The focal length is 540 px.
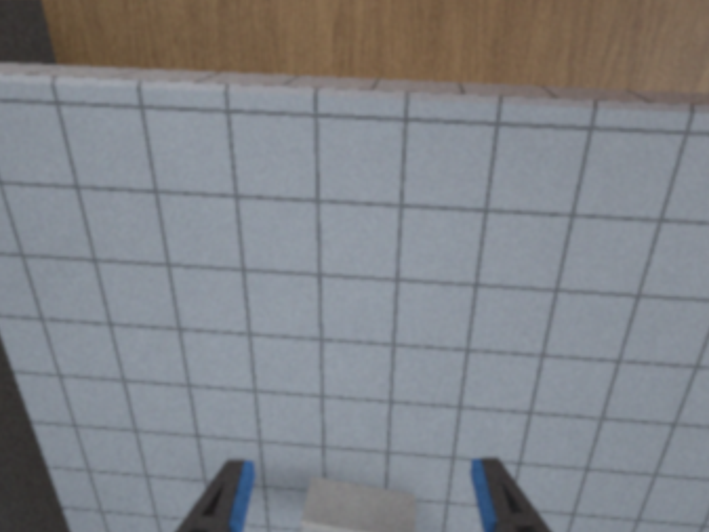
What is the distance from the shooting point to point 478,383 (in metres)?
0.21

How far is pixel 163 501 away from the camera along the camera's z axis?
26.2 cm

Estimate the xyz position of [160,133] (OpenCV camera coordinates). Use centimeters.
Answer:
(-6.3, -4.3, 18.0)

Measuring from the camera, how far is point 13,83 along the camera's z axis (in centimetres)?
17.9

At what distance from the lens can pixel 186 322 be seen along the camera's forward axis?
213mm

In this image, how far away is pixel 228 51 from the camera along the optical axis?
0.77 m

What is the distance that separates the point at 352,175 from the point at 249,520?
0.596ft

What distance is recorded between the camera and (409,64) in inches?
29.19

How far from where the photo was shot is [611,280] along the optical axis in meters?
0.18

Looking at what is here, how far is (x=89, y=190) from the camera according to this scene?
7.58 inches

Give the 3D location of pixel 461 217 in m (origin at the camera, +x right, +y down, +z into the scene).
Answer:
(0.036, -0.016, 0.180)
